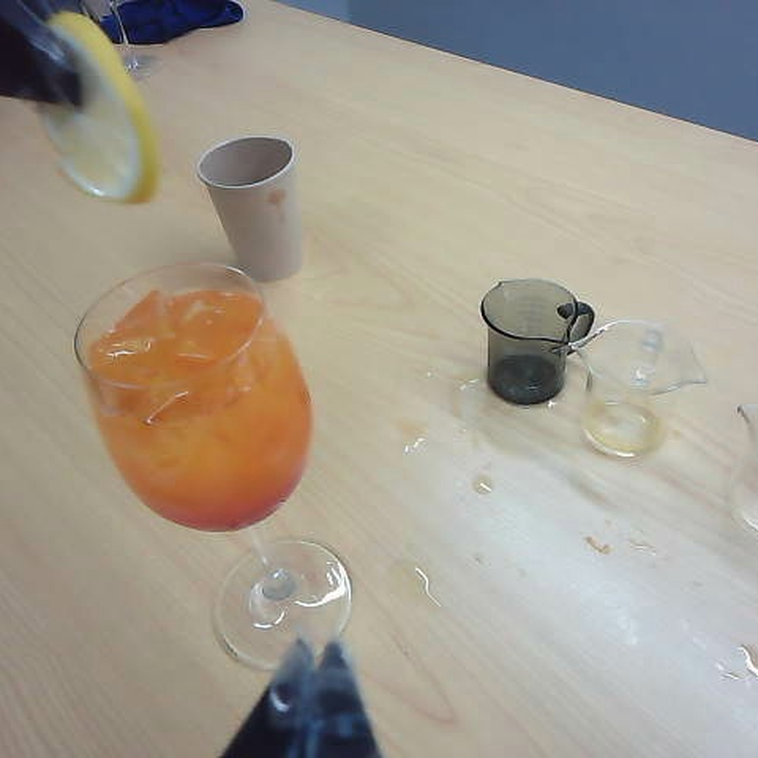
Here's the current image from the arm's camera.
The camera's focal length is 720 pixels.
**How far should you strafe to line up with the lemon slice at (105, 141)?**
left: 2.9 in

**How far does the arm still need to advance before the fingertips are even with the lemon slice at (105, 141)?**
around 5.7 in

